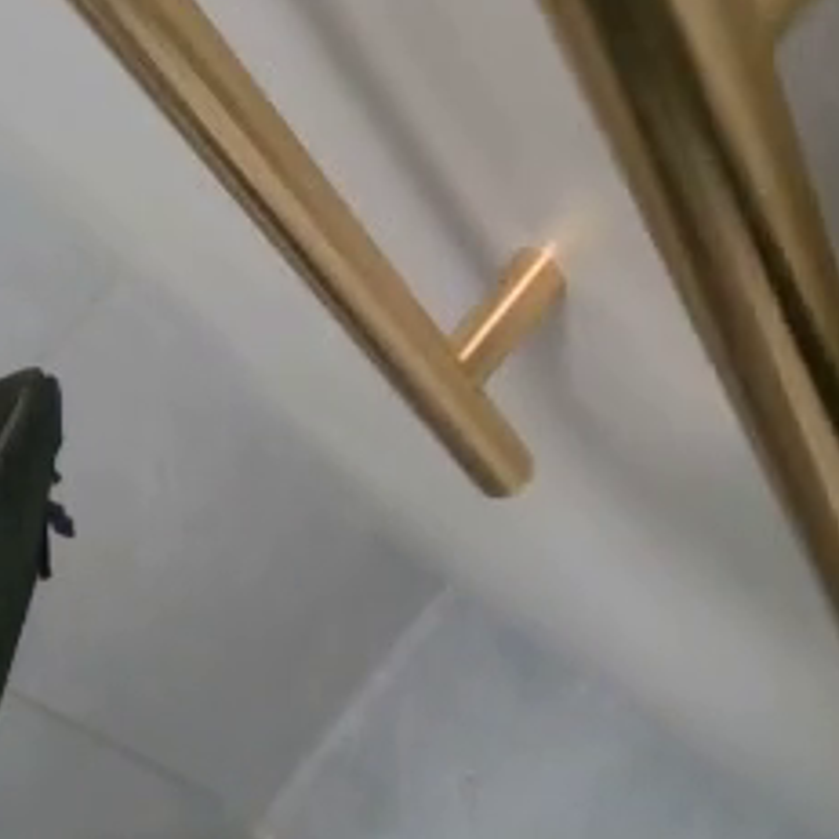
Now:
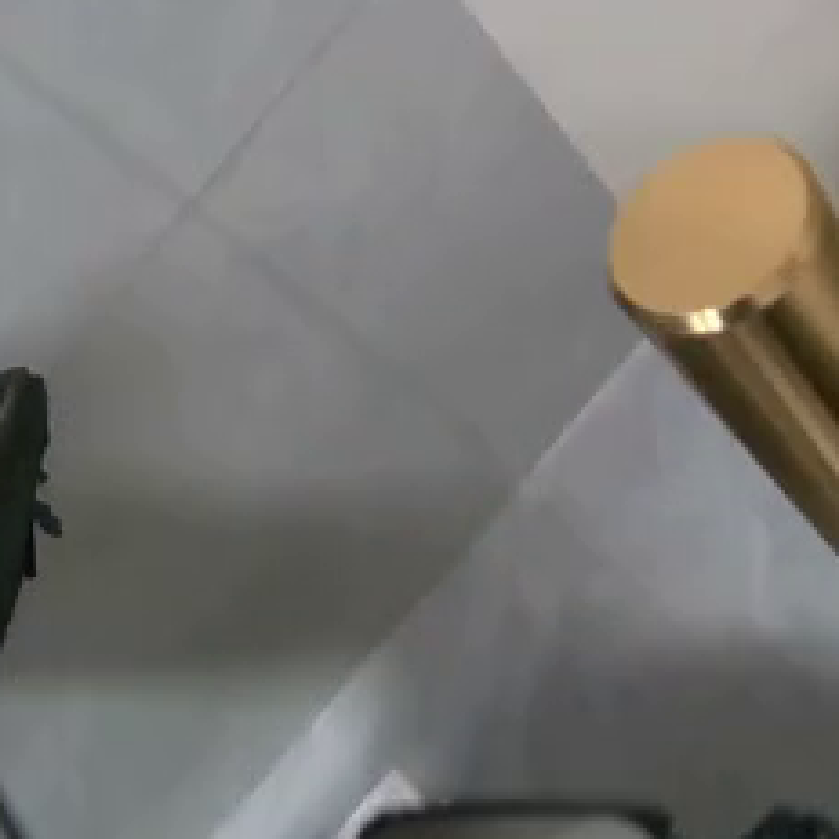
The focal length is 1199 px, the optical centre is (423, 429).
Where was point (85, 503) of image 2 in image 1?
out of view
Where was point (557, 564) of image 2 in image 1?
out of view
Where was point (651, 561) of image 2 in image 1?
out of view
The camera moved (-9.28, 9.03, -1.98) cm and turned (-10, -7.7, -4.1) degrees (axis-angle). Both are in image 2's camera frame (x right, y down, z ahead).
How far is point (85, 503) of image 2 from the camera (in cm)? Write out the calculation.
In image 1: out of view, so can't triangulate
Depth by eye ≈ 69.4 cm
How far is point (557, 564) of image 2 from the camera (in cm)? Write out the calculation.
In image 1: out of view, so can't triangulate
Depth by eye ≈ 89.3 cm
